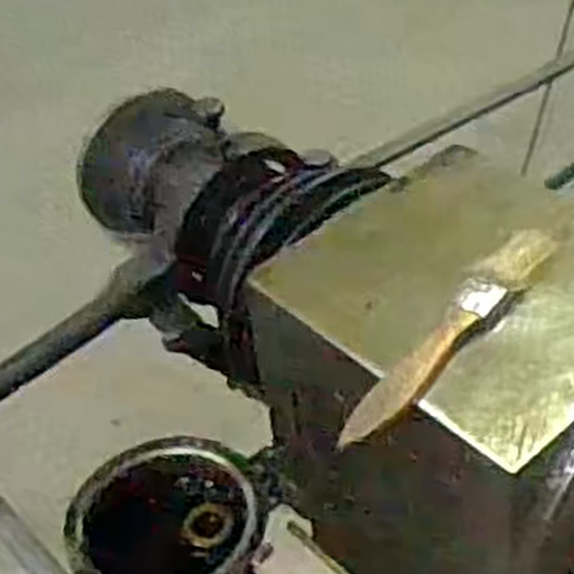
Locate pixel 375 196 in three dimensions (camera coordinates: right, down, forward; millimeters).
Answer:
(48, -49, 543)

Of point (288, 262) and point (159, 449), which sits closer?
point (288, 262)

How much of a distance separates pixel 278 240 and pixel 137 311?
12.4 cm

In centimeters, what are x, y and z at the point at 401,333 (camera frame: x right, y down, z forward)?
(5.8, 2.3, 50.8)

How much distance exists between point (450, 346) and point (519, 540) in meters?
0.088

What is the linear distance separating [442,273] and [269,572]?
10.82 inches

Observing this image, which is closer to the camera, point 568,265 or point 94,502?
point 568,265

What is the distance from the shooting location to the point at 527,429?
1.341ft

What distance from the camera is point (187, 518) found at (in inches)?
28.06

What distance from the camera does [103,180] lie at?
0.672 meters

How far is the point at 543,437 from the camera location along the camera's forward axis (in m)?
0.404

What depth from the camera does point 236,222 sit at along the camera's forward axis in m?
0.592

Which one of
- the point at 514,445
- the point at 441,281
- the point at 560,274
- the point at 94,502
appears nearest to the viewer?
the point at 514,445

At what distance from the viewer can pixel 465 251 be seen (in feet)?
1.758

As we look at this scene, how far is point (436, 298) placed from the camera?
20.46 inches

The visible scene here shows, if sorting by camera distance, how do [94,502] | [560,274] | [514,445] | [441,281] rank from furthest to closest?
1. [94,502]
2. [441,281]
3. [560,274]
4. [514,445]

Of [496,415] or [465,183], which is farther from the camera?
[465,183]

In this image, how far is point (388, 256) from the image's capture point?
0.526m

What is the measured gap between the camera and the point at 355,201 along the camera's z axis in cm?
53.9

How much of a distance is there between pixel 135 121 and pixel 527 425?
368mm

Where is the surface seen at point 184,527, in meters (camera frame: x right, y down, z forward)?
(-0.071, 0.168, 0.711)

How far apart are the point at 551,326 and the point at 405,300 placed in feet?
0.306

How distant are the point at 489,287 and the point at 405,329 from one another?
0.064m
